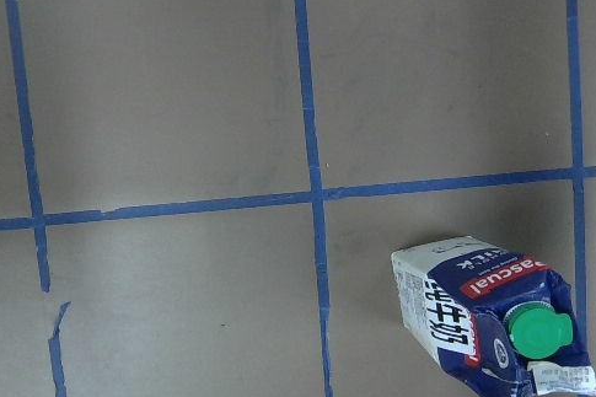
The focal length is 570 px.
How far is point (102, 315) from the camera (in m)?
0.508
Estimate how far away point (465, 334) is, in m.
0.383
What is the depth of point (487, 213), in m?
0.514
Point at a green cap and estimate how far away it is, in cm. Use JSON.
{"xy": [540, 330], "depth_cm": 32.7}
